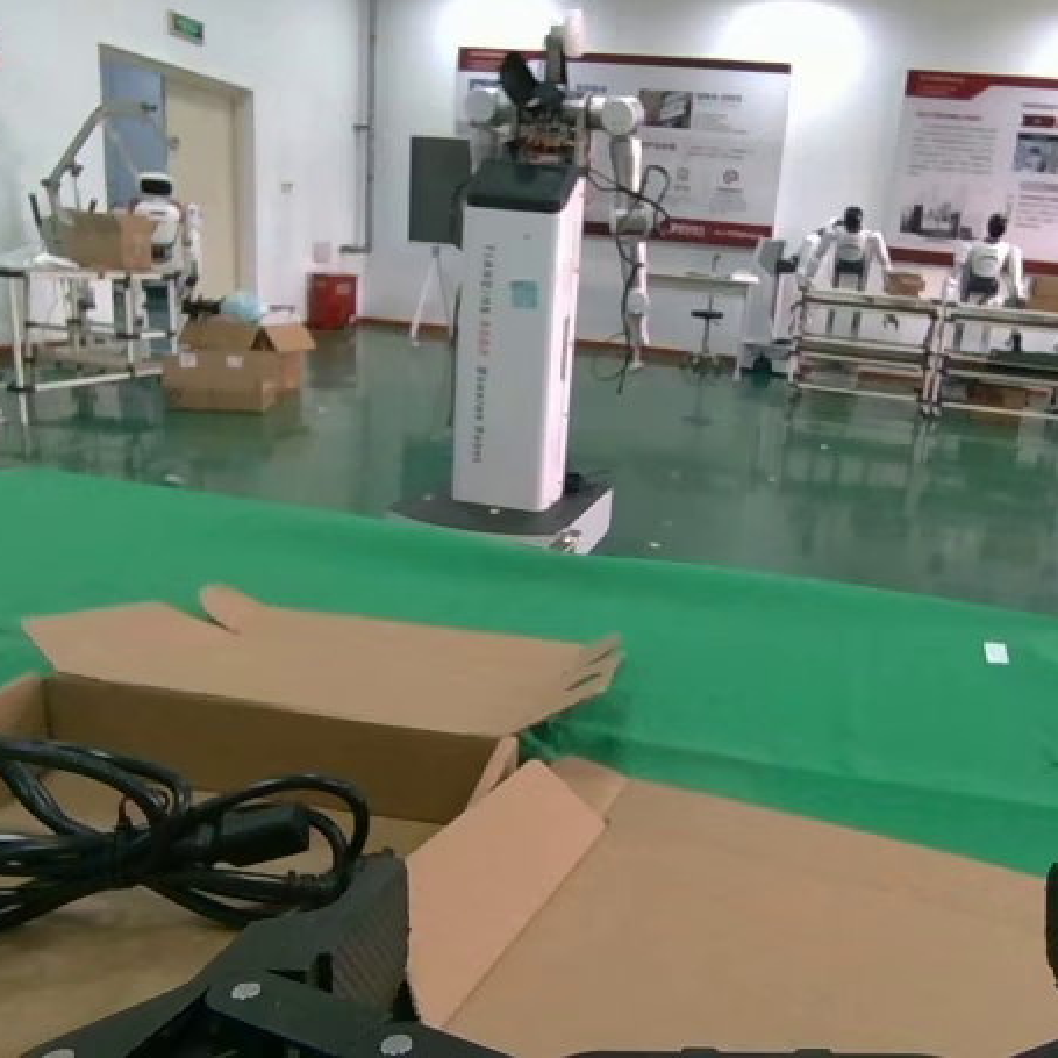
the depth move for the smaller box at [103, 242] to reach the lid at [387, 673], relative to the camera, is closer
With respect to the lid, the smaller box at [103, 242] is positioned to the left in the frame.
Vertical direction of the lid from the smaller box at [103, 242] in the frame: down
